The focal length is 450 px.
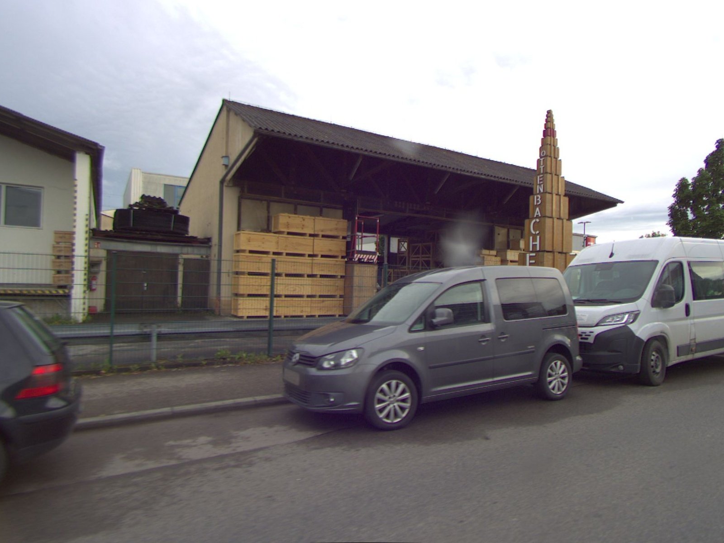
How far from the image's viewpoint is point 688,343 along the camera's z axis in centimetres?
769

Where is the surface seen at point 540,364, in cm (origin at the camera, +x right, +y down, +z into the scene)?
(242, 121, 601)

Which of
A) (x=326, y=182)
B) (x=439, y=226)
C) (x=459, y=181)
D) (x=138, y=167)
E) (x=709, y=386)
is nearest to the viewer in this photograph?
(x=709, y=386)

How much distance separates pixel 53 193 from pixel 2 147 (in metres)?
1.75

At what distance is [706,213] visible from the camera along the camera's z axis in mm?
23097

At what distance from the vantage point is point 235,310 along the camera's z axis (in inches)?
592

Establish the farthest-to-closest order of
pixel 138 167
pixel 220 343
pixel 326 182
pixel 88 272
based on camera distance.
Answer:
pixel 138 167
pixel 326 182
pixel 88 272
pixel 220 343

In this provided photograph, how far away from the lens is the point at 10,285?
42.6ft

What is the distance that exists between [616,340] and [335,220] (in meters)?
11.6

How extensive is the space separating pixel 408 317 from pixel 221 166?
12.7m

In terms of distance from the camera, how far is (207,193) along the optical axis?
1777cm

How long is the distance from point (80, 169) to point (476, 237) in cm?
2321

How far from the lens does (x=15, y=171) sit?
1372cm

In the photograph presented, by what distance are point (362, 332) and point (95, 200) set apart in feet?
71.5

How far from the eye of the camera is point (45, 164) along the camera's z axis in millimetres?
14102

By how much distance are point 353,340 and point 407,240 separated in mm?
25842

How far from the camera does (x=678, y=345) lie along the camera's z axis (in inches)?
294

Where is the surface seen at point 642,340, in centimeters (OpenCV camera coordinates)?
(445, 106, 699)

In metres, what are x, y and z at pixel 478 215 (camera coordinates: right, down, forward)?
(5.78, -2.65, 21.90)

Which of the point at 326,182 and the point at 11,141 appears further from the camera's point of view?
the point at 326,182

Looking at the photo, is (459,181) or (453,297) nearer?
(453,297)

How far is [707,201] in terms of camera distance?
23.4m

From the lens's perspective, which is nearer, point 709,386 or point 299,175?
point 709,386
